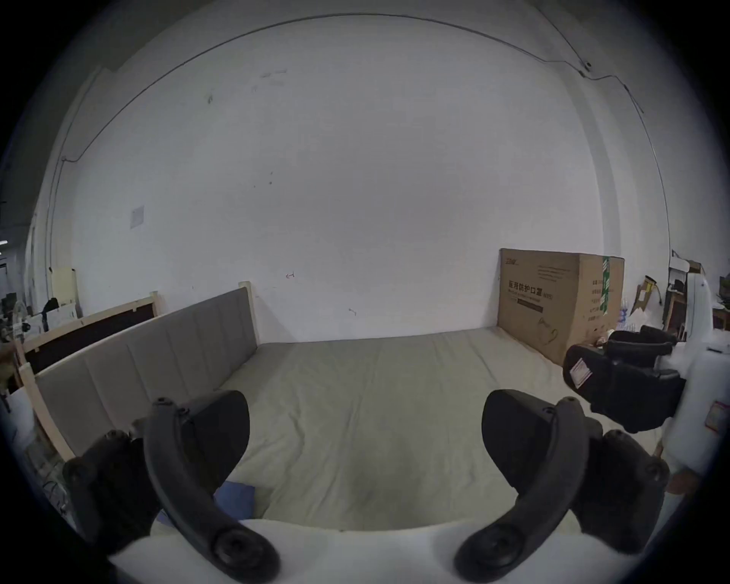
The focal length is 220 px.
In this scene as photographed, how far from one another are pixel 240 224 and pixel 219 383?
86.3cm

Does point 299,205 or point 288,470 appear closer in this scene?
point 288,470

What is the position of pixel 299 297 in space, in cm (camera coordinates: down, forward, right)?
(2.2, 116.5, -36.3)

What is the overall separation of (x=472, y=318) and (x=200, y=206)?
185.3cm

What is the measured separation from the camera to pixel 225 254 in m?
1.10

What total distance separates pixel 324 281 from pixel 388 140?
2.873 feet

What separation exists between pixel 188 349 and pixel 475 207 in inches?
60.23

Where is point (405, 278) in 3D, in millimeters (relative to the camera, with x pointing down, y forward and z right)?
(-82, 1162, 221)

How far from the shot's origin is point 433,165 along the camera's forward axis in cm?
103.8

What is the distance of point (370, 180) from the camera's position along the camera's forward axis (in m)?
1.05

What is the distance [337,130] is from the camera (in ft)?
3.25

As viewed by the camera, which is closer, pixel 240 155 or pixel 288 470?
pixel 288 470

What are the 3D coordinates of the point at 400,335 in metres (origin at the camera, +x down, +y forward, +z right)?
(0.246, 1.217, 0.200)

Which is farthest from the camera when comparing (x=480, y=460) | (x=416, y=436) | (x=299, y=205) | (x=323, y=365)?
(x=299, y=205)

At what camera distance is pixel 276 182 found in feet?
3.41

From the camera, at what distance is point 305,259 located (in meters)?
1.13

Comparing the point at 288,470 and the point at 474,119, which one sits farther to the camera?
the point at 474,119

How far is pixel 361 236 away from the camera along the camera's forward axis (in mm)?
1114

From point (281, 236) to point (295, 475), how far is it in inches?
42.51

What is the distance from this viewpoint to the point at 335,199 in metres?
1.07

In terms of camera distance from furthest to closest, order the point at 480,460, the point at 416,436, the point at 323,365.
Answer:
1. the point at 323,365
2. the point at 416,436
3. the point at 480,460

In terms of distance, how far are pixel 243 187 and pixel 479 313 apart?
1610mm

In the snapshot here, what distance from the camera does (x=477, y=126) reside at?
973 millimetres
